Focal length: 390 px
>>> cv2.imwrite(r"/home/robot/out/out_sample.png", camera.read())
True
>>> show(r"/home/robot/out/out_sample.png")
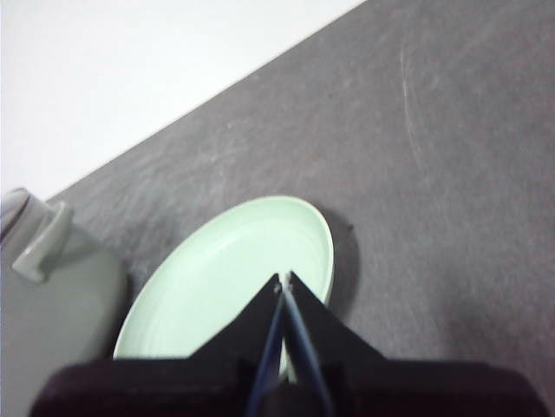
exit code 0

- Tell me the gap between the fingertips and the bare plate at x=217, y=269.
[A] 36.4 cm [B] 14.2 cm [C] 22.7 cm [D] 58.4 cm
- C
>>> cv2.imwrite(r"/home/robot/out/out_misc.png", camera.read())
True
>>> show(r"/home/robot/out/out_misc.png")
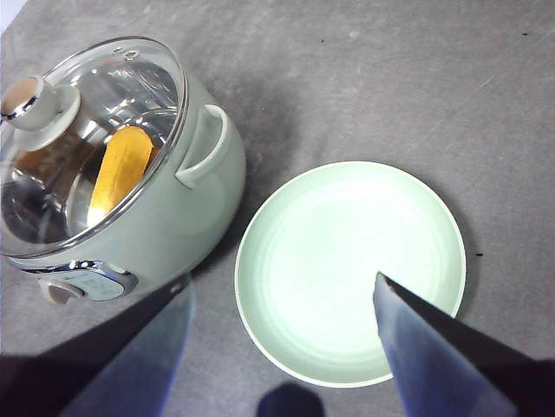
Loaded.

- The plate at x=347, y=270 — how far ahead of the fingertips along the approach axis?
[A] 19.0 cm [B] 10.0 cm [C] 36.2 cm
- A
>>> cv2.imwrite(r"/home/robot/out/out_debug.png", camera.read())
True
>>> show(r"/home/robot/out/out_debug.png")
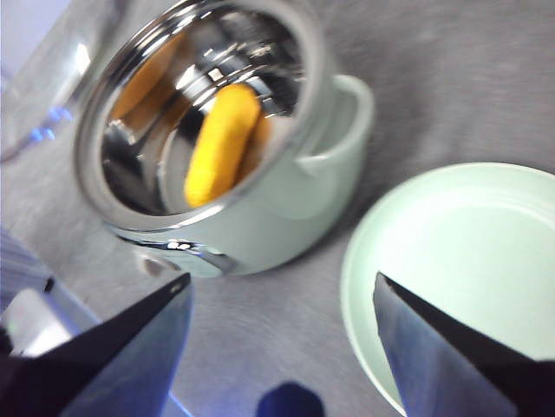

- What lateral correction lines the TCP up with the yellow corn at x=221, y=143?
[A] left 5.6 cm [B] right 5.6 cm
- A
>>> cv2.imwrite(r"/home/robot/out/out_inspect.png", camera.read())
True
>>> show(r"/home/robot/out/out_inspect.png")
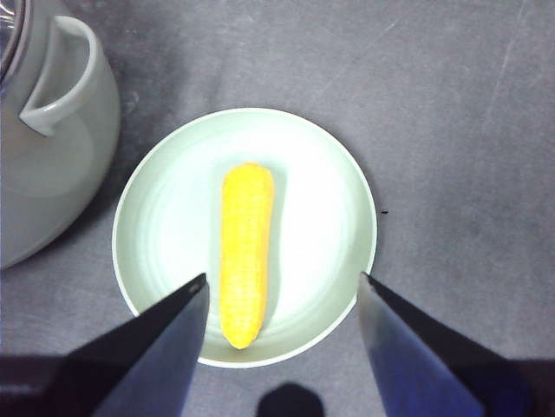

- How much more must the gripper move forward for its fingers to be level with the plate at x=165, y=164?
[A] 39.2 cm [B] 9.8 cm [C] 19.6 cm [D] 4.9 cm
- C
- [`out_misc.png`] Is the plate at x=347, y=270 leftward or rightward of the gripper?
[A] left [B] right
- B
